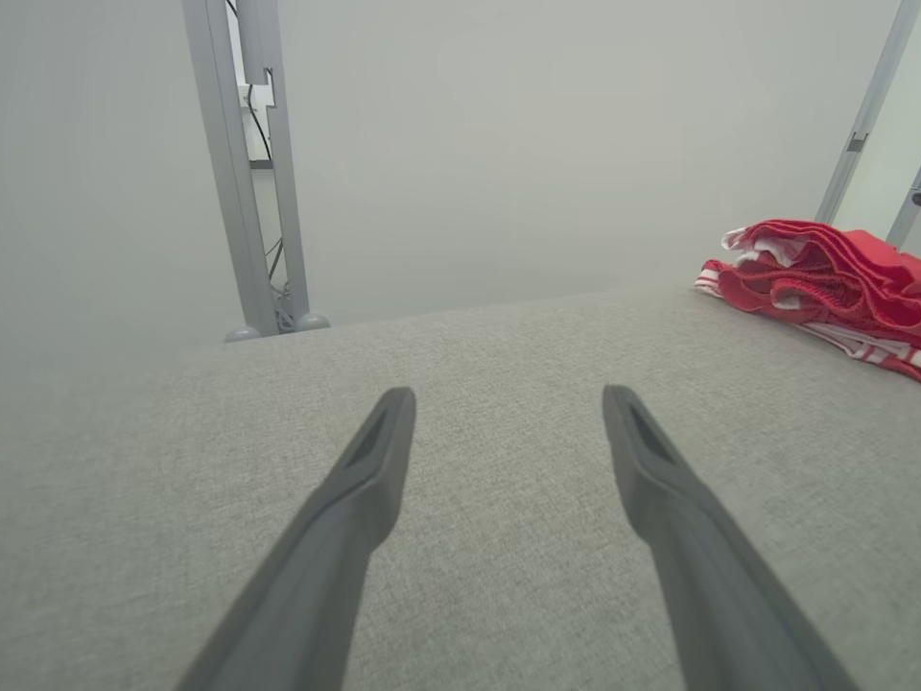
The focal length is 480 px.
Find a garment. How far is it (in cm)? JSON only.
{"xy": [903, 310], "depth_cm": 29.8}
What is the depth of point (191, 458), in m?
0.188
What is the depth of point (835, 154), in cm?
88.4
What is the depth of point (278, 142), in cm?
47.3
